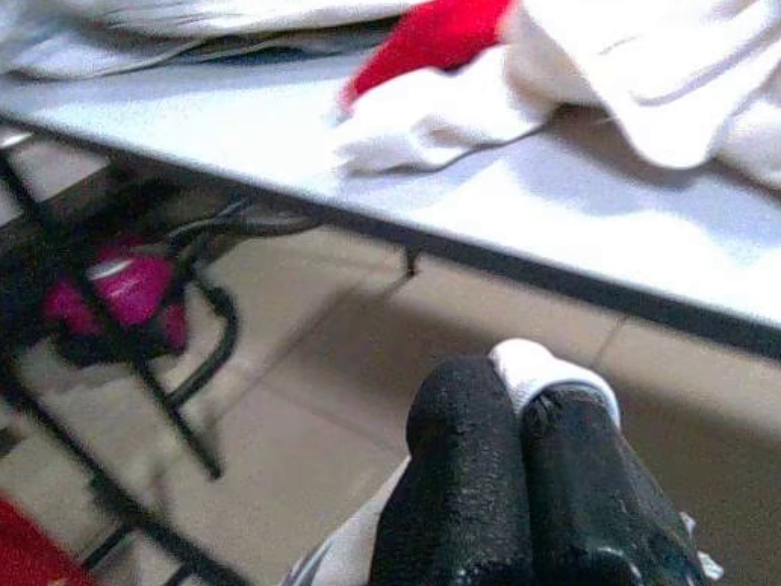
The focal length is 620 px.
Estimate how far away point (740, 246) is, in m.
0.224
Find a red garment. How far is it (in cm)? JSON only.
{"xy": [448, 31], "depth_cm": 27.4}
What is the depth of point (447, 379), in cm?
8.4
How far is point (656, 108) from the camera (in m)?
0.232
